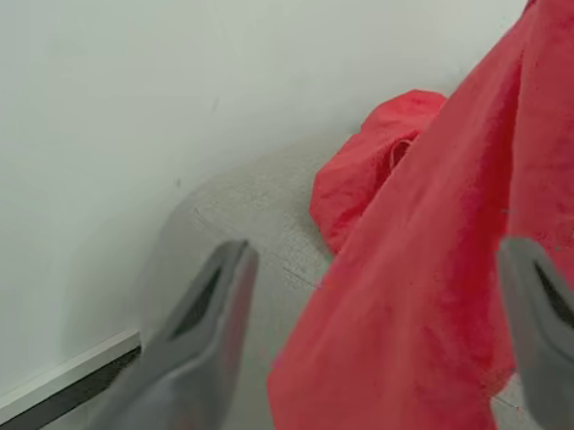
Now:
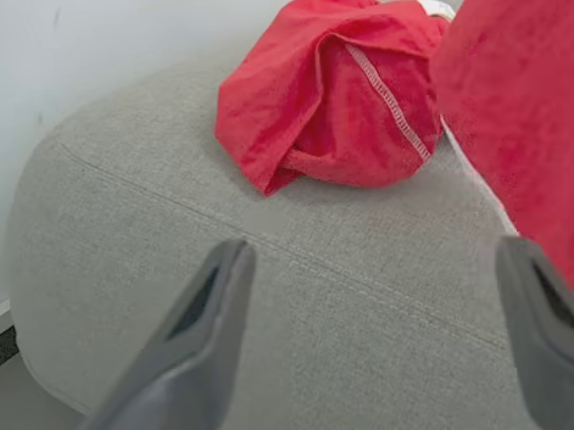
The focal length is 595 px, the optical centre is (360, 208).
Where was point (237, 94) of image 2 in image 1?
[328, 181]
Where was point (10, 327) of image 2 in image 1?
[137, 346]
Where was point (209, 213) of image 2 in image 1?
[297, 273]
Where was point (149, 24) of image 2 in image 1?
[270, 106]
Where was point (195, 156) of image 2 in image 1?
[292, 227]
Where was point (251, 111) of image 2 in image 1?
[338, 195]
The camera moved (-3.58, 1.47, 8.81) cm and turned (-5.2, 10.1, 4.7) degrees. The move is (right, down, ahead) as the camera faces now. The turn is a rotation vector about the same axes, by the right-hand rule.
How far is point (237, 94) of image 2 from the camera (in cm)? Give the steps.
Same point in image 1: (328, 181)
Lens distortion: small
Without the rotation = (328, 181) rotated by (5.2, -10.1, -4.7) degrees = (216, 132)
Shift in y = 132 - 94 = 38 px
Pixels from centre = 132 - 208 = -76 px
Depth = (focal length * move down - pixels from centre * move ahead) / shift = (595 * 1.47 - (-76) * 8.81) / 38 = (874.65 - (-669.56)) / 38 = 1544.21 / 38 = 40.6 cm
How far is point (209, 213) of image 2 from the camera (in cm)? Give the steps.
Same point in image 1: (297, 273)
Lens distortion: small
Without the rotation = (297, 273) rotated by (5.2, -10.1, -4.7) degrees = (192, 229)
Shift in x = 192 - 209 = -17 px
Pixels from centre = 192 - 360 = -168 px
Depth = (focal length * move right - pixels from centre * move ahead) / shift = (595 * (-3.58) - (-168) * 8.81) / (-17) = (-2130.1 - (-1480.08)) / (-17) = -650.02 / (-17) = 38.2 cm
